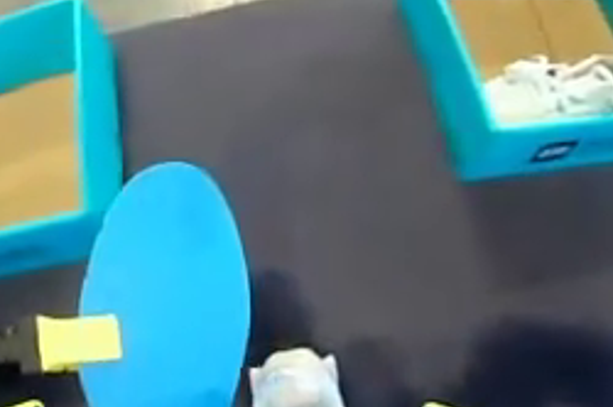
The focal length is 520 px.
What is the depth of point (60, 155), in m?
0.668
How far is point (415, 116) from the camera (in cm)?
62.2
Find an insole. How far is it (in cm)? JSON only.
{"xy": [165, 270], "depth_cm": 25.9}
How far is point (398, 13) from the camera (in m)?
0.669
